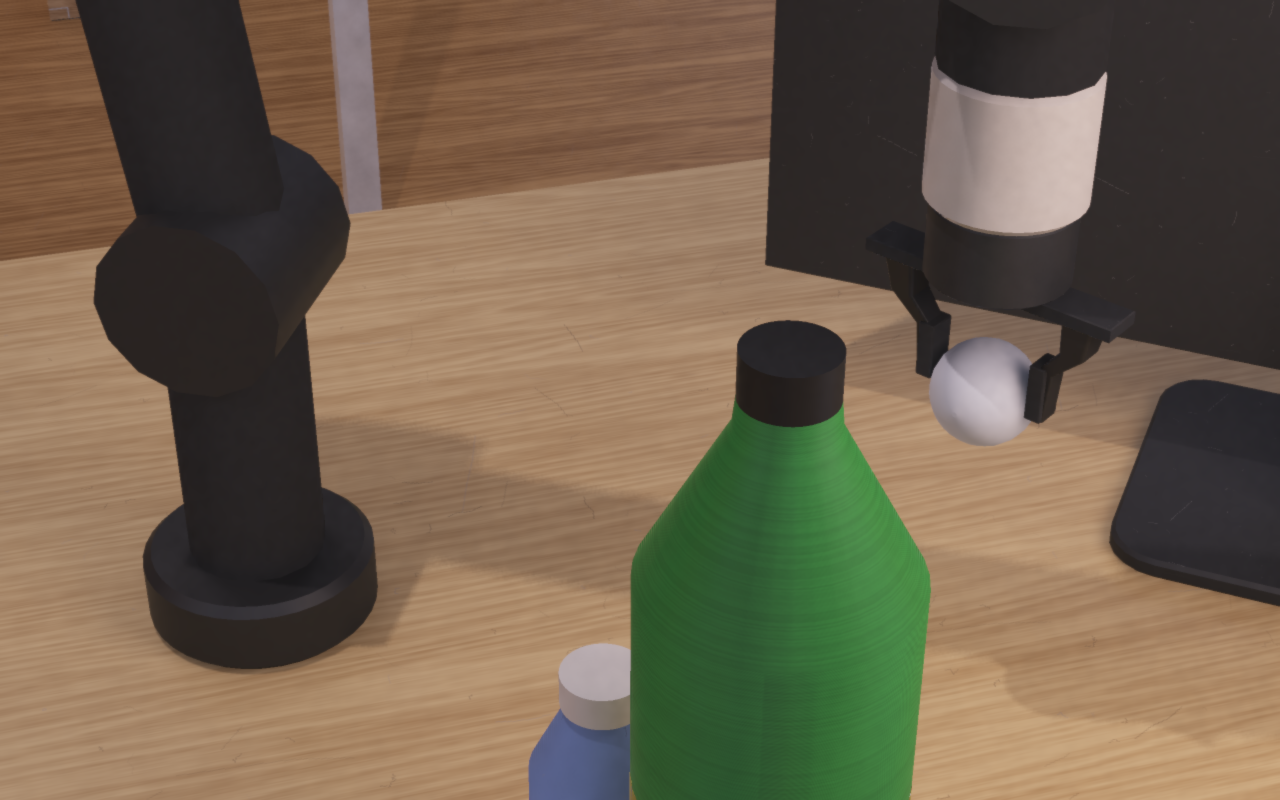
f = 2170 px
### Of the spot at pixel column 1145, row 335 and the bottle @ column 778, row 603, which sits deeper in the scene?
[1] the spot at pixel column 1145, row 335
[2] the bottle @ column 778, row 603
1

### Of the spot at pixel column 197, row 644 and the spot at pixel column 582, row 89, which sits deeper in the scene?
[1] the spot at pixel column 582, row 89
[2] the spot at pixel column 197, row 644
1

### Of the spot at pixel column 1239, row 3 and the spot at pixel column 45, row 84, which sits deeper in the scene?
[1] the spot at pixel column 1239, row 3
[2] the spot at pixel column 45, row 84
2

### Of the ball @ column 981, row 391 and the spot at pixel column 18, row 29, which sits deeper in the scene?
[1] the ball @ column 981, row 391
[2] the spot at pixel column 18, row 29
2

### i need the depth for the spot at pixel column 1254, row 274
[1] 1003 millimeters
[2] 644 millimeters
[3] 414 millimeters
1

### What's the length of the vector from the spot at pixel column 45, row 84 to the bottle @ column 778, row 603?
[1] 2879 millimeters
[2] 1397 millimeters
1

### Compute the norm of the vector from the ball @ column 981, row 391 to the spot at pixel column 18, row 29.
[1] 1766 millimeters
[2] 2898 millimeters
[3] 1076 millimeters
2

